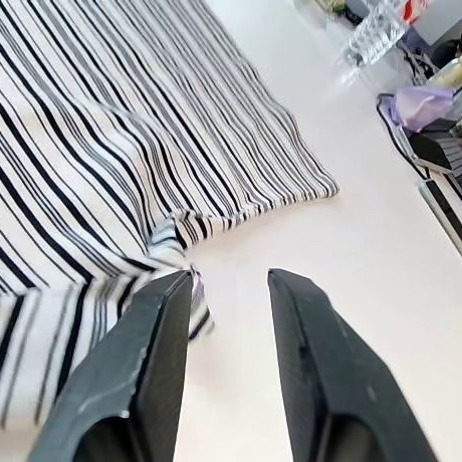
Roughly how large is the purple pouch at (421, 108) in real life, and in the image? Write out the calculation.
Real span ≈ 10.6 cm
Opposite edges: (390, 105), (447, 111)
Span in the image = √((447 - 390)² + (111 - 105)²) = 57 px
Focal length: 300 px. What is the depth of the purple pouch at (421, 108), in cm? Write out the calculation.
Depth = focal length · real span / span in the image = 300 · 10.6 / 57 = 55.8 cm
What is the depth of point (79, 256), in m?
0.14
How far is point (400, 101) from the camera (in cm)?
56.4
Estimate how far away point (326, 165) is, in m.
0.34
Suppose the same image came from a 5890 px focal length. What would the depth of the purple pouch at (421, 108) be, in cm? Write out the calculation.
Depth = focal length · real span / span in the image = 5890 · 10.6 / 57 = 1095.3 cm
